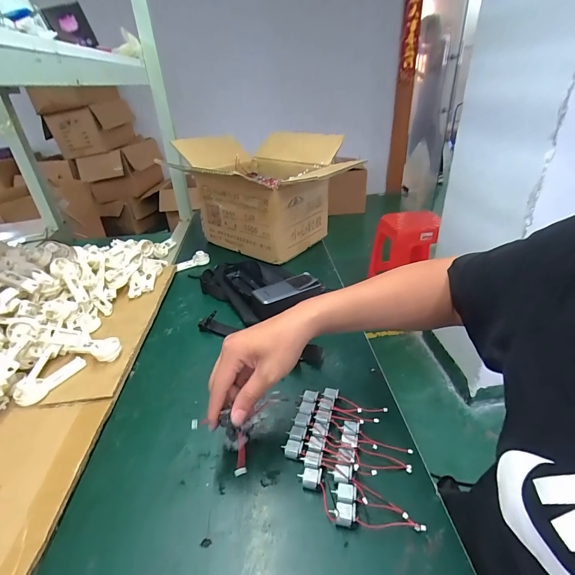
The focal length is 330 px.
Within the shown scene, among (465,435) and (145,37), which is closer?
(145,37)

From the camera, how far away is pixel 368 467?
0.380 m

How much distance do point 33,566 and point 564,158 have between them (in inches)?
47.73

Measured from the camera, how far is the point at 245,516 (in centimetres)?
34.5

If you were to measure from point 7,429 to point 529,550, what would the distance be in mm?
568

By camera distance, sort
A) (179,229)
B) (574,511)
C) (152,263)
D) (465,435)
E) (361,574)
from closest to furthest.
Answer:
(574,511) < (361,574) < (152,263) < (179,229) < (465,435)

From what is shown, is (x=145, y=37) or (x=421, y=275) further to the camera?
(x=145, y=37)

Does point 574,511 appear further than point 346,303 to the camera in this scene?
No

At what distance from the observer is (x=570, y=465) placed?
209 millimetres

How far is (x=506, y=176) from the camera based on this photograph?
1.318m

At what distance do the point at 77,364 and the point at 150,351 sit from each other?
104 mm

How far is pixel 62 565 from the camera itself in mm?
310

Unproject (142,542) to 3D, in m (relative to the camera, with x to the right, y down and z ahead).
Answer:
(-0.143, 0.251, 0.328)

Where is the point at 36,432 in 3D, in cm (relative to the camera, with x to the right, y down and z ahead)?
(-31.5, 18.2, 41.8)

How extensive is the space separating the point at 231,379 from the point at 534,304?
0.290 metres

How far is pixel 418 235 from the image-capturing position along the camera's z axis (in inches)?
69.49

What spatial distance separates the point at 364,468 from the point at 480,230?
4.606 feet

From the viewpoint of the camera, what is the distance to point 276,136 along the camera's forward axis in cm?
91.8

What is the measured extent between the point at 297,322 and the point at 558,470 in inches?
9.49

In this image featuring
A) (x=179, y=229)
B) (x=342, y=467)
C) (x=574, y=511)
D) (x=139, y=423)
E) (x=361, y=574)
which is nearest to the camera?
(x=574, y=511)

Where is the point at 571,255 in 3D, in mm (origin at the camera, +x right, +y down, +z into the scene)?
(217, -24, 254)

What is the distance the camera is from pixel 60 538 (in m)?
0.328

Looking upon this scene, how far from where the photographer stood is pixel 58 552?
1.047ft
